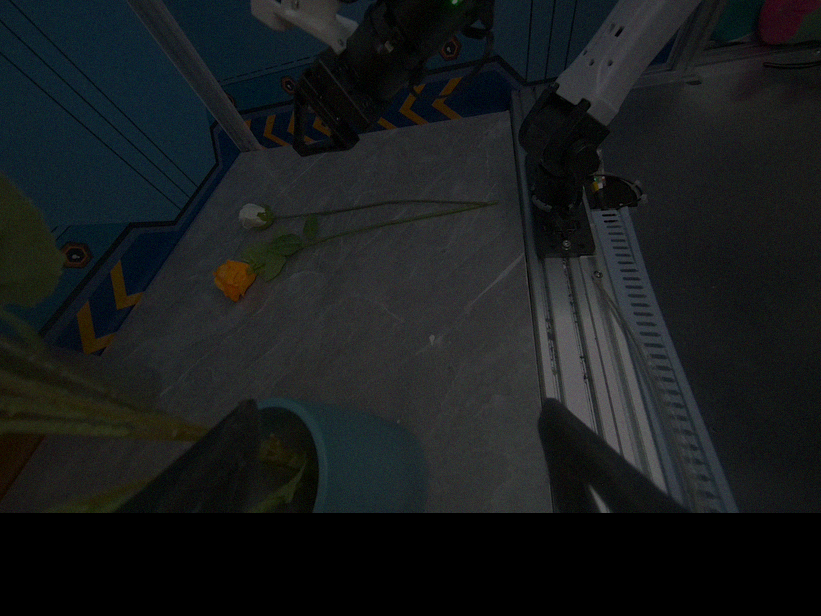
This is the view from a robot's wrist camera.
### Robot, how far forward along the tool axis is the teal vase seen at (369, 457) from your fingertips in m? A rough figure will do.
Approximately 0.04 metres.

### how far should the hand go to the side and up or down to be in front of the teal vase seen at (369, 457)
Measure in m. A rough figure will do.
Move 0.02 metres to the left and 0.09 metres down to align with the teal vase seen at (369, 457).

